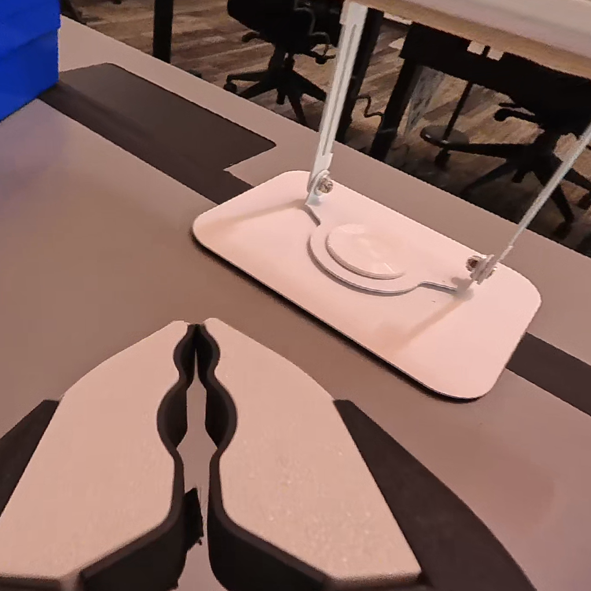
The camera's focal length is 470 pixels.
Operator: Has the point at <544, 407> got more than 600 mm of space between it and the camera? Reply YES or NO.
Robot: NO
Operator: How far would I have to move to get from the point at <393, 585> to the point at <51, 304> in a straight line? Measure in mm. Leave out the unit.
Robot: 252
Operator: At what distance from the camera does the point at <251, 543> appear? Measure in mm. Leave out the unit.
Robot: 64
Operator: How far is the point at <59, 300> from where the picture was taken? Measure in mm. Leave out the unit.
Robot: 258
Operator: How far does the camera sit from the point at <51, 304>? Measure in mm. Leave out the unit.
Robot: 254
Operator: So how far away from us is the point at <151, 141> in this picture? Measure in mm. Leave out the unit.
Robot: 439
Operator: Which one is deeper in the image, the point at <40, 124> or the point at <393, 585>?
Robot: point at <40, 124>
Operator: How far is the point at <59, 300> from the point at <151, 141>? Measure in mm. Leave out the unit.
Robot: 231
